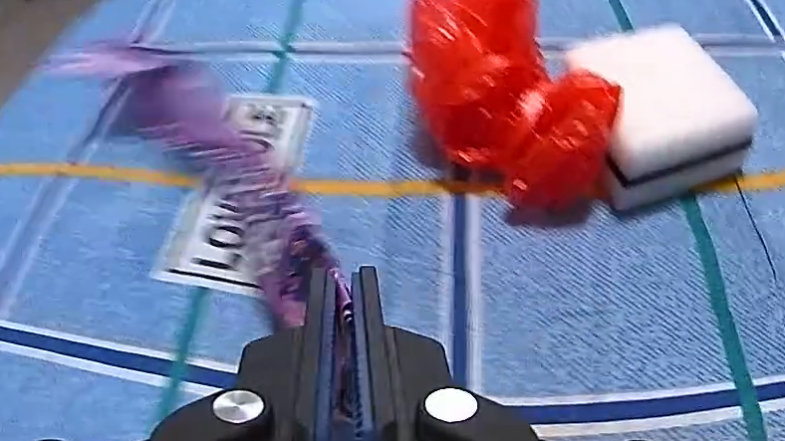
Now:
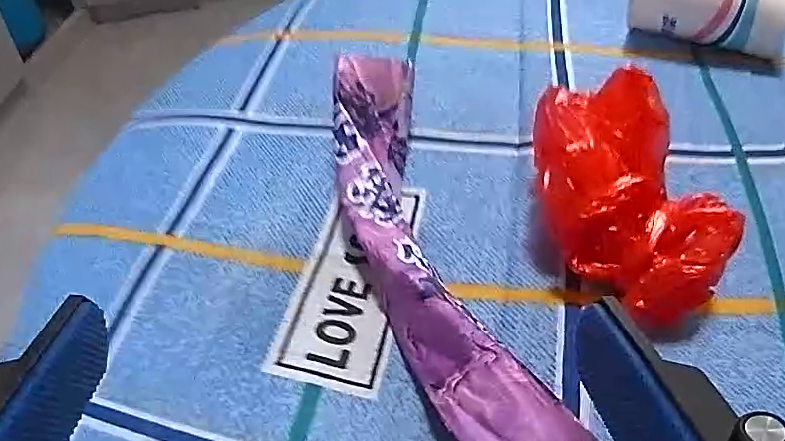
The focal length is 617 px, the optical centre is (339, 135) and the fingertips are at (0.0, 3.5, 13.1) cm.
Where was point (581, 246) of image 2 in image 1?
[452, 132]
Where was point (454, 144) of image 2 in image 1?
[344, 55]
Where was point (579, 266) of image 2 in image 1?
[457, 154]
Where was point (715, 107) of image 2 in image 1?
[611, 5]
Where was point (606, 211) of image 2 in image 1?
[476, 96]
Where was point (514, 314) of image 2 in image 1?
[399, 206]
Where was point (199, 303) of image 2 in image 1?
[97, 223]
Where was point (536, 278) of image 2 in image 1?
[422, 170]
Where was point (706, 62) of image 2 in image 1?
out of view
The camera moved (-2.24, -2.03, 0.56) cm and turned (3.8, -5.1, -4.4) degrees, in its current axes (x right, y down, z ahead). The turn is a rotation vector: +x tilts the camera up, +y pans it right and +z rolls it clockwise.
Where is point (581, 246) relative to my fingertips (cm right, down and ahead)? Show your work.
Same point in image 1: (452, 132)
Lens distortion: too large to triangulate
Estimated depth ≈ 18.2 cm
Right of the camera ≈ 7.7 cm
Down from the camera ≈ 3.5 cm
From the fingertips = (right, down, depth) - fingertips = (7.7, 3.5, 18.2) - (0.0, 3.5, 13.1) = (7.7, 0.0, 5.1) cm
Is that point where the fingertips would close? no
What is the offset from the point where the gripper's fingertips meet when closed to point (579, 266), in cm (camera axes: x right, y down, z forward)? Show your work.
Same point in image 1: (457, 154)
Lens distortion: too large to triangulate
Estimated depth ≈ 18.4 cm
Right of the camera ≈ 7.7 cm
Down from the camera ≈ 4.2 cm
From the fingertips = (right, down, depth) - fingertips = (7.7, 4.2, 18.4) - (0.0, 3.5, 13.1) = (7.7, 0.7, 5.3) cm
Is that point where the fingertips would close? no
